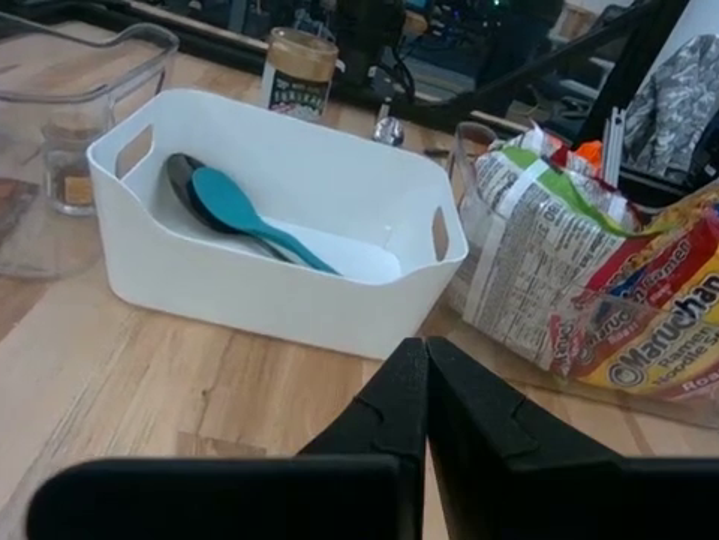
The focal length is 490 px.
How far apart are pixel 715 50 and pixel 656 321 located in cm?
235.7

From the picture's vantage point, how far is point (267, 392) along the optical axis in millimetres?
262

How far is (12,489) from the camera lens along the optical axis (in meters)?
0.194

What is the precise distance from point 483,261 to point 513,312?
1.59 inches

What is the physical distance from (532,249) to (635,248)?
0.168ft

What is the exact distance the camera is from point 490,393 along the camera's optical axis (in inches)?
2.96

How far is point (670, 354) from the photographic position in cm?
28.3

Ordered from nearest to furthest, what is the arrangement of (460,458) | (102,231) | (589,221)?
(460,458) < (589,221) < (102,231)

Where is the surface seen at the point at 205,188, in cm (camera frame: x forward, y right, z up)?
(34.7, -10.7, 5.7)

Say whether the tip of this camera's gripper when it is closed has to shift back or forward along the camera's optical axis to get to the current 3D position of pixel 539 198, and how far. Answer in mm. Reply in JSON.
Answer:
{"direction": "forward", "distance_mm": 140}

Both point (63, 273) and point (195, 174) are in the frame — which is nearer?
point (63, 273)

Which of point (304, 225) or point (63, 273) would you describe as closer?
point (63, 273)

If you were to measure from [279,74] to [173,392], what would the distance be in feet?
0.938

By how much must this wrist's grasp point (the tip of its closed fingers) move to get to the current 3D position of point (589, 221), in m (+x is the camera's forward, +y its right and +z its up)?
(0.131, 0.101, 0.045)

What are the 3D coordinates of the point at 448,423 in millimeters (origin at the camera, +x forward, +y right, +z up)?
(81, 15, -26)

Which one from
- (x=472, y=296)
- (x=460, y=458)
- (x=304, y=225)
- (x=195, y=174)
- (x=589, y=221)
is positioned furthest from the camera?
(x=304, y=225)

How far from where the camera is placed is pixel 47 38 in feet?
1.917

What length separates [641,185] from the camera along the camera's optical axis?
2.418 ft

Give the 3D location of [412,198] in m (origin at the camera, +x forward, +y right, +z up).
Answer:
(0.369, 0.041, 0.054)

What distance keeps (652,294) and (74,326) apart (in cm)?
32.5

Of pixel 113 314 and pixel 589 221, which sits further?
pixel 113 314

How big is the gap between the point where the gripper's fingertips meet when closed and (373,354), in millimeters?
192

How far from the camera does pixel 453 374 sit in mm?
83

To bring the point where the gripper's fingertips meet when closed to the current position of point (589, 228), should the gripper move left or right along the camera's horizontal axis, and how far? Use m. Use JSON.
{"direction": "right", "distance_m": 0.101}

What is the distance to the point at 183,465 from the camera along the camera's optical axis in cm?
3.5

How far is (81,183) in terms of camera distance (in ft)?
1.016

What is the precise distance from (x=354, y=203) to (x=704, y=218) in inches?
9.22
